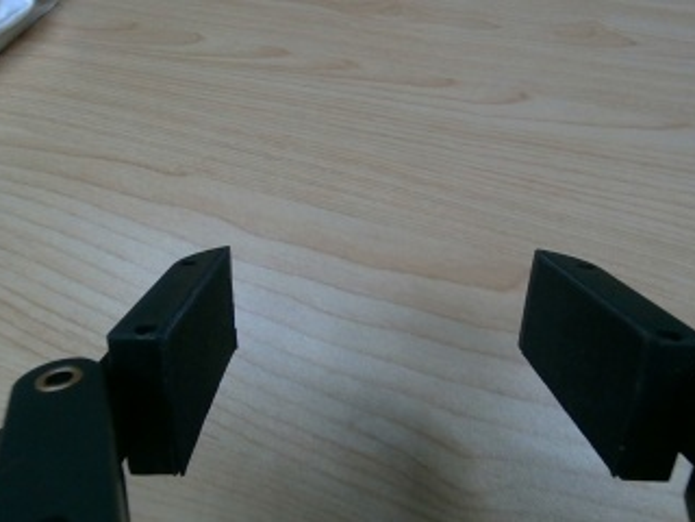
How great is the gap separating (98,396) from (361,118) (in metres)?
0.169

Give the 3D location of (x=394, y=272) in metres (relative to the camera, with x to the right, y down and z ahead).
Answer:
(0.015, 0.004, 0.156)

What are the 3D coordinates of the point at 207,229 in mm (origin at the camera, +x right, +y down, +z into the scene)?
(-50, -11, 167)

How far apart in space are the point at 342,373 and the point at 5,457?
0.093 meters

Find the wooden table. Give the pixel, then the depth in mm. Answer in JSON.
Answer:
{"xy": [437, 140], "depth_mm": 195}

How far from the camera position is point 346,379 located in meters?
0.134

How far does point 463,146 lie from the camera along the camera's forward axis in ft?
0.633

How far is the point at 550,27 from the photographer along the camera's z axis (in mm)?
250

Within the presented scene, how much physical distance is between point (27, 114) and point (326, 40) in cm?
14.7

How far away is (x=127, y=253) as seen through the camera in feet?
0.527

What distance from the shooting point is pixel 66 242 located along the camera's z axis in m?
0.163

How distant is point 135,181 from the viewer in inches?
7.14

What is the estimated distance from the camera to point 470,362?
13.7cm

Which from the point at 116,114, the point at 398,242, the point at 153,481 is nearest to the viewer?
the point at 153,481

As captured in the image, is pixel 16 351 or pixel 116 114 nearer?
pixel 16 351

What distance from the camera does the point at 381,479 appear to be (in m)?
0.118

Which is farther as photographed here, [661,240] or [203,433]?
[661,240]

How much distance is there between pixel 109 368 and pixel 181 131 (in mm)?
155
